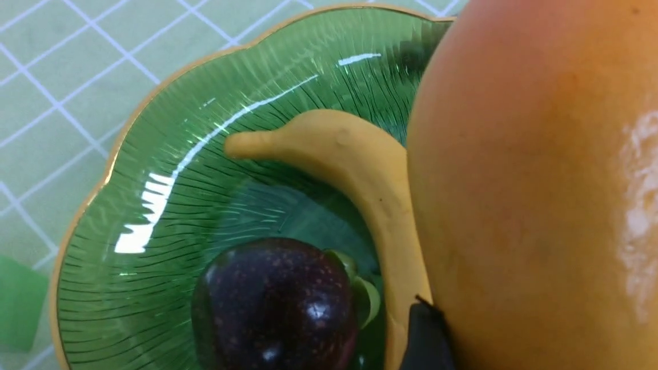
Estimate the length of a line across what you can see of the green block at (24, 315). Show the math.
Physical size ≈ 3.4 cm
Edge pixels: (24, 266), (24, 351)
Size in the image = 351 - 266 = 85 px
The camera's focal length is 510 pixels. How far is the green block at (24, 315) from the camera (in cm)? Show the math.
Distance = focal length × physical size / size in the image = 510 × 3.4 / 85 = 20.4 cm
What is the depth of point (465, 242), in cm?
8.3
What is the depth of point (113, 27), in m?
0.338
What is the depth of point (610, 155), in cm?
7.2
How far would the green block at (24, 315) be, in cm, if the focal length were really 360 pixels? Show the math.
Distance = focal length × physical size / size in the image = 360 × 3.4 / 85 = 14.4 cm
